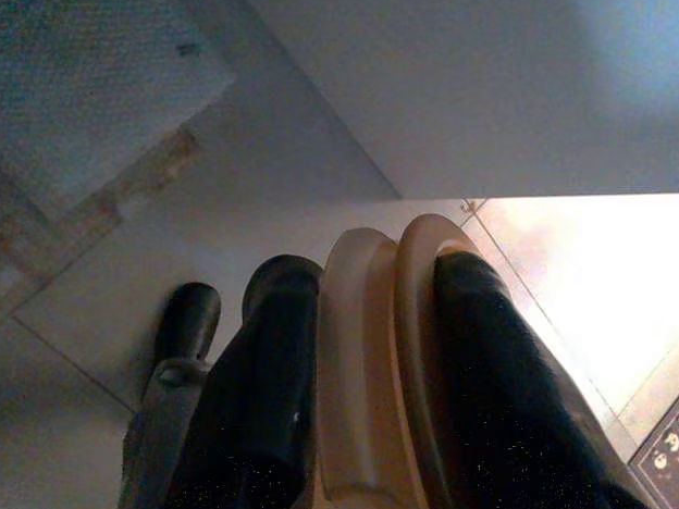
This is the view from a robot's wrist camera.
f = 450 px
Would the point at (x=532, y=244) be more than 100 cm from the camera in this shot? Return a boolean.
false
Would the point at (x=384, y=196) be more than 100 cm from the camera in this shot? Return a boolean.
false
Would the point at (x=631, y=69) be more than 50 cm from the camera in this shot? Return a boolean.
false
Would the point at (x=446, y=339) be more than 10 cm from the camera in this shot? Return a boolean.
false
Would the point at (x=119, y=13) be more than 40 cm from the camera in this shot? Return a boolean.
true
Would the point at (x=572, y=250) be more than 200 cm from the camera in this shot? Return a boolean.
false
